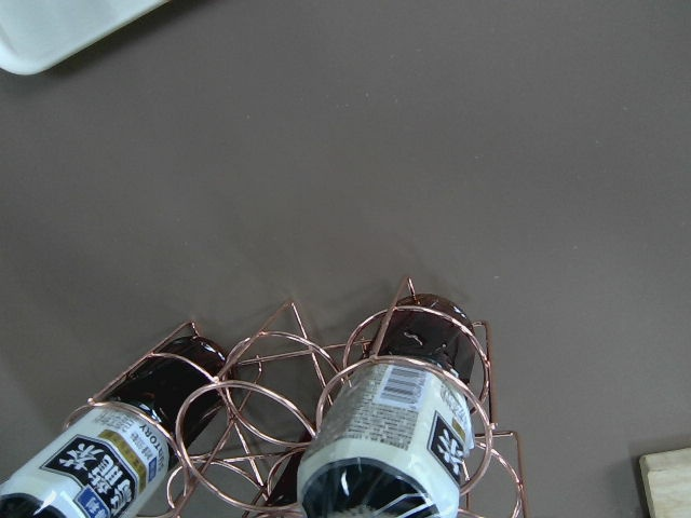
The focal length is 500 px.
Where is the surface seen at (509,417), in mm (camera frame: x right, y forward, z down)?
(122, 375, 120)

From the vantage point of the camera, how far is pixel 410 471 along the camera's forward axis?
176mm

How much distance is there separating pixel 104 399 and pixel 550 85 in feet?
1.055

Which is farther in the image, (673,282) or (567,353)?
(567,353)

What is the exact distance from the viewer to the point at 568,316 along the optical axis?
1.116 feet

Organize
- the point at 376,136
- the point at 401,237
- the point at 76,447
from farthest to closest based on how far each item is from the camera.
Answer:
1. the point at 401,237
2. the point at 376,136
3. the point at 76,447

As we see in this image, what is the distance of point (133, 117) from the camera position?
340 mm

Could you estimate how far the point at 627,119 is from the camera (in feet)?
0.960

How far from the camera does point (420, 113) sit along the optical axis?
310mm

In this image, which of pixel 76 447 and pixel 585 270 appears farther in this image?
pixel 585 270

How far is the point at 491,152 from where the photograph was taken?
311 mm

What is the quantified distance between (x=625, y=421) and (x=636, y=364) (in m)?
0.048

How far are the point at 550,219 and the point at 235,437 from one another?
0.304 meters

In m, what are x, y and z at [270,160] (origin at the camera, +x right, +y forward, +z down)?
(-0.051, 0.335, -0.065)

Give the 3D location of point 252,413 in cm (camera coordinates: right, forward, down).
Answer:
(-7.8, 41.3, 13.0)

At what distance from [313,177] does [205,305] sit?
0.135m

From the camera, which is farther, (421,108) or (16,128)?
(16,128)

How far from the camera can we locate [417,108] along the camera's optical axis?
30.9 centimetres

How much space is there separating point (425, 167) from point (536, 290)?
0.113m

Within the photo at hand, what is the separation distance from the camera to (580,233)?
32.0 cm

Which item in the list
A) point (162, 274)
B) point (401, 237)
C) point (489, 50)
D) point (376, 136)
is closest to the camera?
point (489, 50)

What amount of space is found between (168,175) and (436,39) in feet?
0.655

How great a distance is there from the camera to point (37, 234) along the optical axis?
385mm
